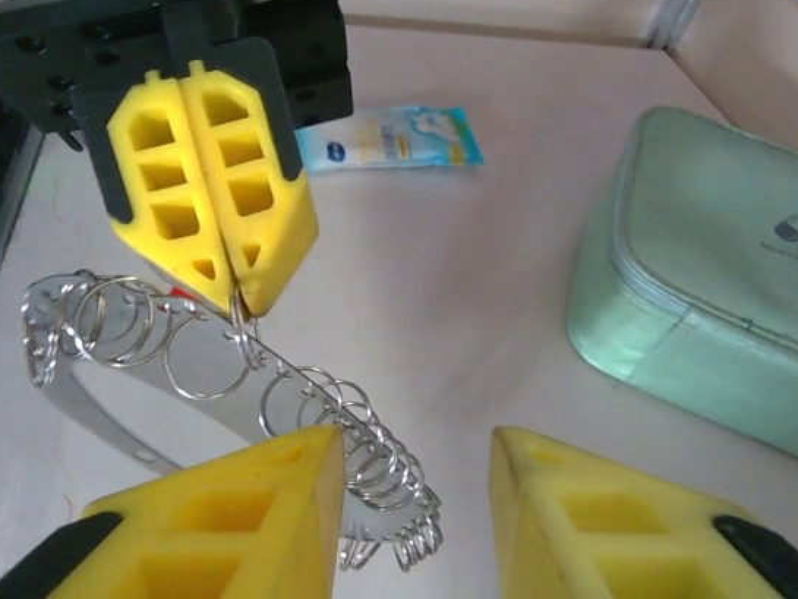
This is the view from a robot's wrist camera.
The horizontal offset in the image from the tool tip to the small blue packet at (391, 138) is 0.9 inches left.
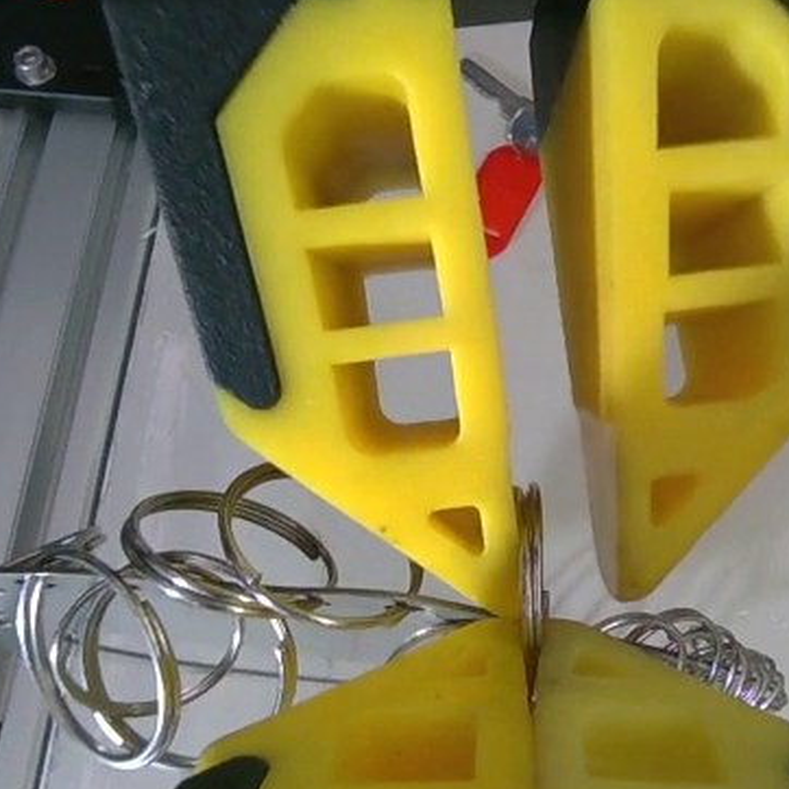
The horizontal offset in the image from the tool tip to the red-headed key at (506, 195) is 0.3 inches left.
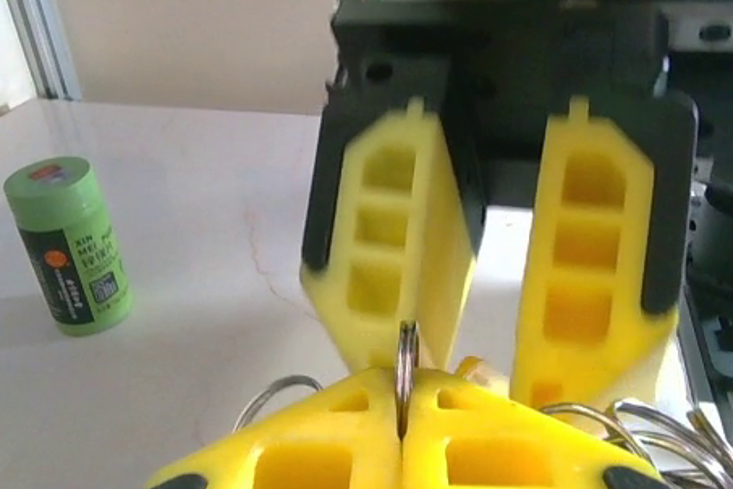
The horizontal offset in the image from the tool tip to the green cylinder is 7.8 inches left.
